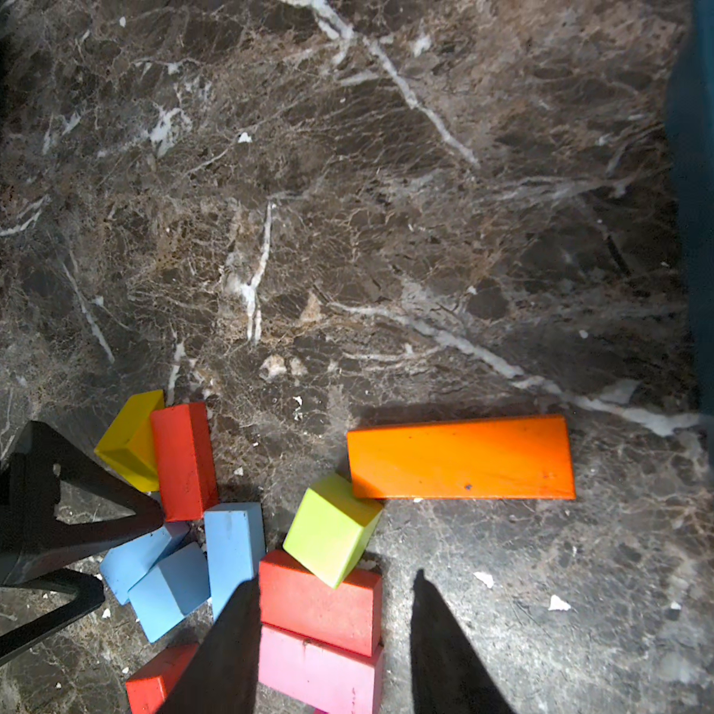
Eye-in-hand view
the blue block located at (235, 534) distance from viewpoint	20.8 centimeters
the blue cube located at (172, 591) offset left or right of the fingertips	8.4 centimeters left
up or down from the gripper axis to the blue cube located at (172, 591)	Down
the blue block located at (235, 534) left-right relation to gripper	Left
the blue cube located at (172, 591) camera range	20.8 centimeters
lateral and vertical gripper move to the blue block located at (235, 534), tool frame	5.1 centimeters left and 7.7 centimeters down
